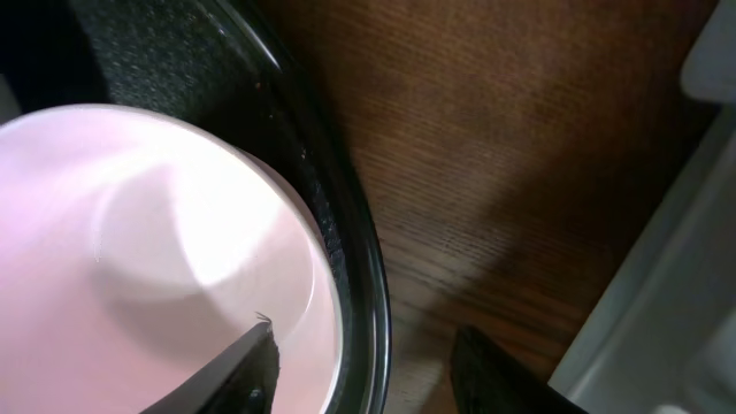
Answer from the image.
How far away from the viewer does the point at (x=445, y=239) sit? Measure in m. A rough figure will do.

approximately 0.15 m

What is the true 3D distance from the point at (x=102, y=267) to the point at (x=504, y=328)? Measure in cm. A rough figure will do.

approximately 17 cm

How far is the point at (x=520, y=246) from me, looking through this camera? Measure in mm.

approximately 150 mm

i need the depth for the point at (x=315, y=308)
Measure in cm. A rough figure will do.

approximately 14 cm

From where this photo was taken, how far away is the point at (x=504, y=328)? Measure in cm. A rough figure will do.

approximately 16 cm

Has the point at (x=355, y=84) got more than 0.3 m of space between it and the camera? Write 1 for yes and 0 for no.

0

